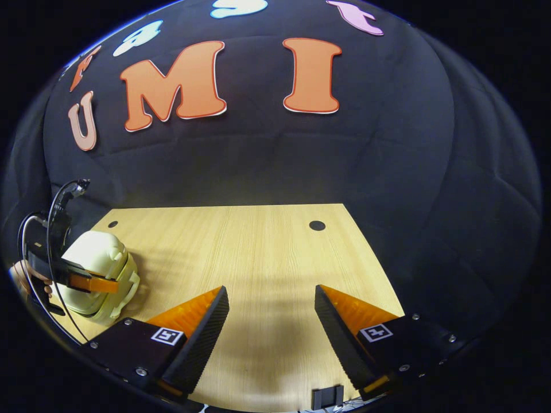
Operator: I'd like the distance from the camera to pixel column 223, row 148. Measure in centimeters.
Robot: around 52.5 centimeters
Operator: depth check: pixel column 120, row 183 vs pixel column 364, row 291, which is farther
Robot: pixel column 120, row 183
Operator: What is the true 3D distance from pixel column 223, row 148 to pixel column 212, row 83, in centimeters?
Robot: around 23.7 centimeters
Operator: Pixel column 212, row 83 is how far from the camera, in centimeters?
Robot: around 37.6 centimeters
